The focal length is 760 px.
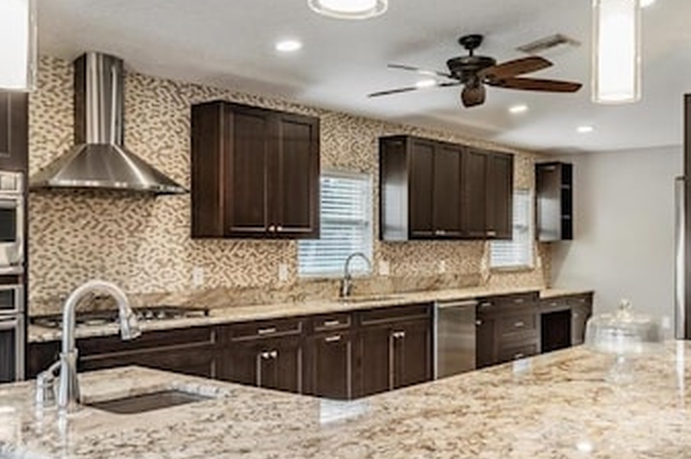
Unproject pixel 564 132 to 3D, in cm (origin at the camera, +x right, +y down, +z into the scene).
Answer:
(225, -99, 761)

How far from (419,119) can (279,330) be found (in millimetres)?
2856

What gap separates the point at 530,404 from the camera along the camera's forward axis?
6.06 feet

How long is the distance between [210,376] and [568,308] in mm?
5016

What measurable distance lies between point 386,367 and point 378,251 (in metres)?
1.38

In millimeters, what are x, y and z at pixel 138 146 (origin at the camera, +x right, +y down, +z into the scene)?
(-1368, -547, 5260)

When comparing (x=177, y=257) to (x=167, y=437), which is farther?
(x=177, y=257)

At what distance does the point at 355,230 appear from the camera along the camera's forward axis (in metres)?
6.85

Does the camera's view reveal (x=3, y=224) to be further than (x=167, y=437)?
Yes

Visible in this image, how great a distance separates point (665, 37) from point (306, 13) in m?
2.12

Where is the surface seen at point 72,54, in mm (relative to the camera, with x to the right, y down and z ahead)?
(-1625, -1048, 4807)

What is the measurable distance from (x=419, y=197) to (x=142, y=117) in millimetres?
2578

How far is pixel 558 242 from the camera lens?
938 centimetres

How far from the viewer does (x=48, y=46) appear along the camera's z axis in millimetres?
4630

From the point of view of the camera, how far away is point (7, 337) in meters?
3.85

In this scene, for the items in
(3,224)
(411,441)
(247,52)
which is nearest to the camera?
(411,441)

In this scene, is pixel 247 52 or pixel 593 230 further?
pixel 593 230

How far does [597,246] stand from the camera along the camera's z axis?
29.9ft

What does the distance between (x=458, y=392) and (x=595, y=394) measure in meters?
0.37

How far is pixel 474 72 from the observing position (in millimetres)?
4340

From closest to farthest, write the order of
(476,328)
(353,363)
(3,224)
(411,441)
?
1. (411,441)
2. (3,224)
3. (353,363)
4. (476,328)

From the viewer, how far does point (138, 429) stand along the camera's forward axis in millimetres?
1696

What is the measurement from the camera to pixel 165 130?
5.43m
